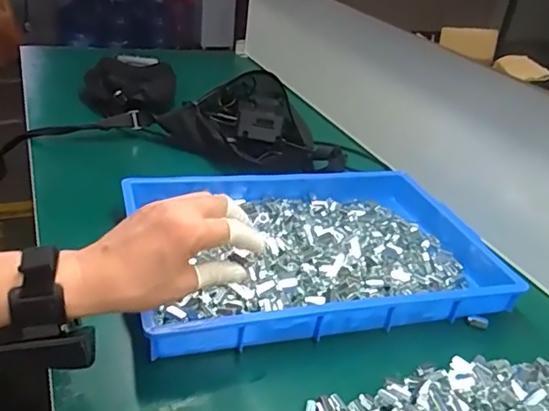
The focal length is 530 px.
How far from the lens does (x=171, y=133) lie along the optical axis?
36.54 inches

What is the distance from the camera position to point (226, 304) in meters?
0.544

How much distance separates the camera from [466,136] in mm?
753

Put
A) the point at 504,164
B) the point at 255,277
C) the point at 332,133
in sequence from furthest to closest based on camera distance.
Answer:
the point at 332,133
the point at 504,164
the point at 255,277

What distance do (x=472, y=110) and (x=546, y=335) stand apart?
306 mm

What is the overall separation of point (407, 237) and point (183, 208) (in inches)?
14.72

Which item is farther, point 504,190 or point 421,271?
point 504,190

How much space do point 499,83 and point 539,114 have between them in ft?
0.214

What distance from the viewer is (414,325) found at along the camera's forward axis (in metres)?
0.581

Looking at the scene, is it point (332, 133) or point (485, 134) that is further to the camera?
point (332, 133)

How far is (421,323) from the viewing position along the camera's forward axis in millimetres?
584

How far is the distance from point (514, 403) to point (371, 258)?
232mm

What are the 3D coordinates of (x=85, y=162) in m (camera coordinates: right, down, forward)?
(-0.315, -0.072, 0.890)

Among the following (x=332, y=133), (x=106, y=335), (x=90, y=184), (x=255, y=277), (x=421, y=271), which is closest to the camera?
(x=106, y=335)

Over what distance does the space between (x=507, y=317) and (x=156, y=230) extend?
16.95 inches

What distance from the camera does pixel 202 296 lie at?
0.543 meters

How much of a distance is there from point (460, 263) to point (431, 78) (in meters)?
0.291

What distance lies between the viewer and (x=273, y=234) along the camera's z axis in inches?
24.79

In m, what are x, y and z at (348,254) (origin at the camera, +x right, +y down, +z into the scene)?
(0.087, 0.057, 0.626)

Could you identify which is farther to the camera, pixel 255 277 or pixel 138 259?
pixel 255 277

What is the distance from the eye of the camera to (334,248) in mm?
628

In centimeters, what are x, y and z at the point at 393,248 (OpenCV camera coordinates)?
(14.8, 5.4, 66.3)

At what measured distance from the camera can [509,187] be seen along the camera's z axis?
2.310ft
